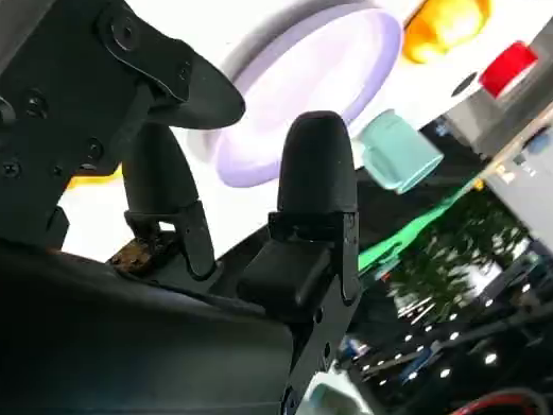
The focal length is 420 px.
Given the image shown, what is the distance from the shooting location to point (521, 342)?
156.98 inches

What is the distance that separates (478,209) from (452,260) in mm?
504

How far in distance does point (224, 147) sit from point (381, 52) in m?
0.167

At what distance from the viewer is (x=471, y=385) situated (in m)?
4.283

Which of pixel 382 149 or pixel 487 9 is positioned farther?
pixel 382 149

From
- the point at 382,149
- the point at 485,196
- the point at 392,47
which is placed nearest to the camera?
the point at 392,47

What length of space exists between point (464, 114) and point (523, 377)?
3.299 m

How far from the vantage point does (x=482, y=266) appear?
3.537m

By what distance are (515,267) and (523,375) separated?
1.317 metres

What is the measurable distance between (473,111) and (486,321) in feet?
9.677

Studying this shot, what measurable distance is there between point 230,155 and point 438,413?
514.5 centimetres

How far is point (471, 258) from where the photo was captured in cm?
354.8

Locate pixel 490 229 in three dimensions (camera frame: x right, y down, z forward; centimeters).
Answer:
(182.8, 18.9, 343.1)

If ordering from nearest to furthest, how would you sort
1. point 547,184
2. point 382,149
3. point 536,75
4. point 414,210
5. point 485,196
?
point 382,149 < point 414,210 < point 536,75 < point 547,184 < point 485,196

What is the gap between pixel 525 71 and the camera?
69.6cm

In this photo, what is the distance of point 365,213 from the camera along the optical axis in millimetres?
1057

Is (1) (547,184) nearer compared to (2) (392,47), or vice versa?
(2) (392,47)

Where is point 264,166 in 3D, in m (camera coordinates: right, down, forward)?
(-0.011, -0.040, 0.408)

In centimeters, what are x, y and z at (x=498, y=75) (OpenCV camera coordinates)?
(38.4, -22.9, 70.4)

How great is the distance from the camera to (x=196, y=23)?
0.757 feet

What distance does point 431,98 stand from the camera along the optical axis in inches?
25.31

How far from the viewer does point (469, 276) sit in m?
3.593
